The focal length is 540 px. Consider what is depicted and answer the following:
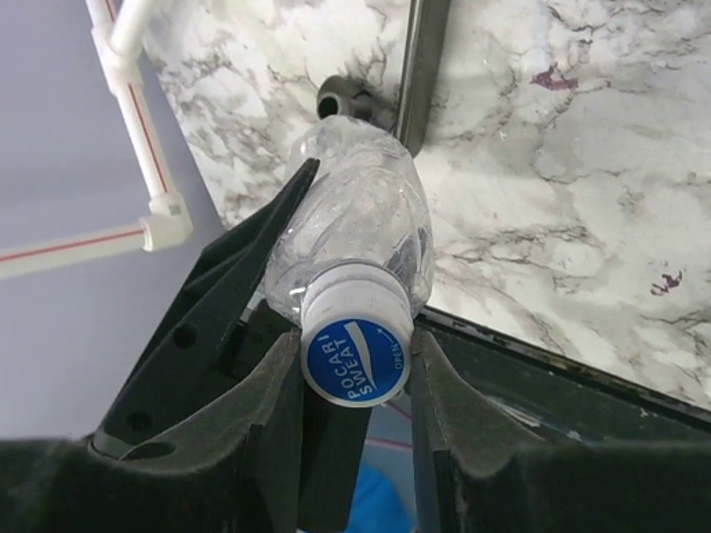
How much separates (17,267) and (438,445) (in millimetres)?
496

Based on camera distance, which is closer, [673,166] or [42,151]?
[673,166]

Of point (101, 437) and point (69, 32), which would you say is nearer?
point (101, 437)

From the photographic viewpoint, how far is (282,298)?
18.7 cm

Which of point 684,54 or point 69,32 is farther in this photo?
point 69,32

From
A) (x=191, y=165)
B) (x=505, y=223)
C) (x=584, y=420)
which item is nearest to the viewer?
(x=505, y=223)

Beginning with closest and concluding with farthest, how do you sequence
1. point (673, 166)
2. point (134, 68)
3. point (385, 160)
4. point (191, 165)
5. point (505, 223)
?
point (385, 160) < point (673, 166) < point (505, 223) < point (134, 68) < point (191, 165)

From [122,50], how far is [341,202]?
1.479 feet

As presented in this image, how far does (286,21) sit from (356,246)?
32.4 centimetres

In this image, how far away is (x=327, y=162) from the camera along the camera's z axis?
0.21 m

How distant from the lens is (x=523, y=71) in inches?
11.83

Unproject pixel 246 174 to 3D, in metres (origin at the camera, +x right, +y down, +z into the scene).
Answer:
(-0.124, -0.105, 0.630)

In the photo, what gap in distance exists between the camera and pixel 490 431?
7.9cm

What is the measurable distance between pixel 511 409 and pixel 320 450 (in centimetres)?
32.7

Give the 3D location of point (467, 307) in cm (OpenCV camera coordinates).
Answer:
(9.6, 3.5, 45.9)

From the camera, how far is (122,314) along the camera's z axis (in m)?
0.72

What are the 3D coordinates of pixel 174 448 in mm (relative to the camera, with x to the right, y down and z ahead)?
(-25, 25, 74)

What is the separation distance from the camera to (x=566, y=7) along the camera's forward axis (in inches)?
10.40

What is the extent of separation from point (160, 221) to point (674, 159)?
447 millimetres

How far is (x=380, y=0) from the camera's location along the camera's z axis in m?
0.35

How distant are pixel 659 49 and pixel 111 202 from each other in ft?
2.06

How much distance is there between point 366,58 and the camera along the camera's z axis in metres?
0.39

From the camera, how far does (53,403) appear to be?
68.4 cm
